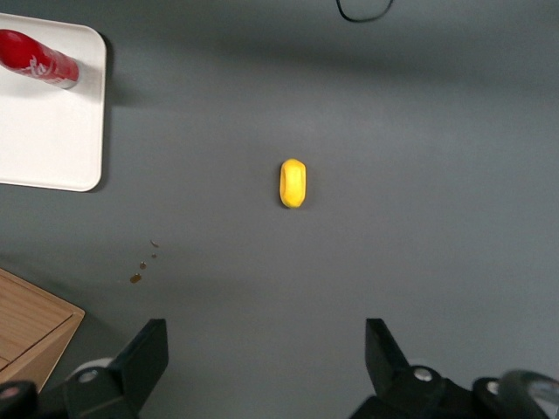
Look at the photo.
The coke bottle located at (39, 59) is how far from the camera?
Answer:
45.4 centimetres or so.
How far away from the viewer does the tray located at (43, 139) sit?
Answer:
That's 56.3 centimetres.
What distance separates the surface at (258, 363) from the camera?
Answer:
About 65.5 centimetres from the camera.
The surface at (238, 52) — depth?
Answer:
About 56.6 centimetres from the camera.
